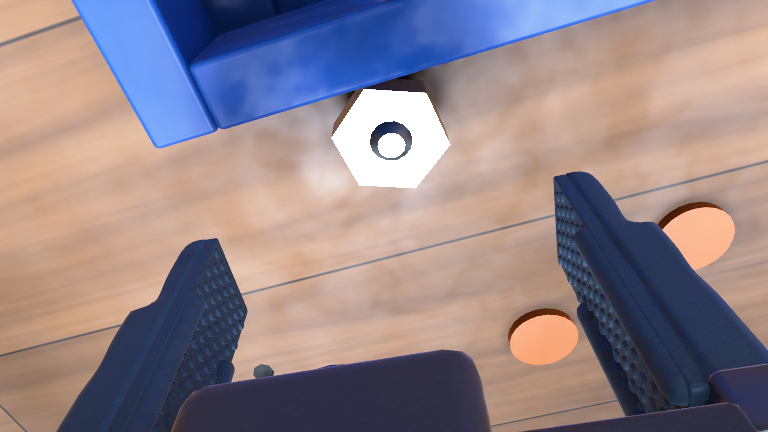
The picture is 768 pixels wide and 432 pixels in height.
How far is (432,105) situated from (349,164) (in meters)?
0.038

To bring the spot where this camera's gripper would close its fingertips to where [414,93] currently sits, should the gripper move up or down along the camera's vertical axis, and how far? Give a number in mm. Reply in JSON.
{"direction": "up", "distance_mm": 52}

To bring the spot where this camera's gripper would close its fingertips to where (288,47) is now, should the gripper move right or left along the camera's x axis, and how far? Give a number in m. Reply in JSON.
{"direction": "left", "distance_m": 0.029}

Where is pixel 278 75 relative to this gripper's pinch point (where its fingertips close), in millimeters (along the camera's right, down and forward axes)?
(-33, -51, 1)

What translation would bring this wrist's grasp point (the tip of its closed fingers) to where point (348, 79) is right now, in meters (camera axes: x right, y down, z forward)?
(-0.012, -0.050, 0.002)

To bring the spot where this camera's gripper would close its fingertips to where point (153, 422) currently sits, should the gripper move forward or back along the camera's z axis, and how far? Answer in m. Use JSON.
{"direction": "back", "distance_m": 0.055}

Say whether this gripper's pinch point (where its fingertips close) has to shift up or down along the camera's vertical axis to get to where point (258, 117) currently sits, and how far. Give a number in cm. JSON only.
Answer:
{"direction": "up", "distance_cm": 3.9}

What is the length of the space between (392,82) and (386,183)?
0.038 m

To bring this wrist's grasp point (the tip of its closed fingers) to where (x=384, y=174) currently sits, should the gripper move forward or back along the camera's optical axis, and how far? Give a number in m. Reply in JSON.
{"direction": "forward", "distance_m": 0.049}

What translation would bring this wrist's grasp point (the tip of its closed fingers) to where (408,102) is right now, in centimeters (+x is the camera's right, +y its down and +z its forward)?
(0.7, -5.0, 3.4)

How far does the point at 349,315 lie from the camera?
0.281m

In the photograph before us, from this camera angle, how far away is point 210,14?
0.185m

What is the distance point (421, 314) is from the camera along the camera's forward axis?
28.2 cm

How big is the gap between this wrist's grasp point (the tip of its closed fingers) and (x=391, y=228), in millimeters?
96

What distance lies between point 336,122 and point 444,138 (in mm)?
41

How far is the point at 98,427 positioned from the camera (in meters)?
0.098

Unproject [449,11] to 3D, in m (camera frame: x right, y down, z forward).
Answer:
(0.018, -0.057, 0.151)

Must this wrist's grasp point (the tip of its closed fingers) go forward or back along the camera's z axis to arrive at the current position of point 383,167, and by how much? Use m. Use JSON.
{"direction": "forward", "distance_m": 0.048}

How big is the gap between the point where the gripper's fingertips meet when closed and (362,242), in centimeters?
10.0

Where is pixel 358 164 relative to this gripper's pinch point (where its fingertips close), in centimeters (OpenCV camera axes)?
(-1.1, -2.9, 4.7)
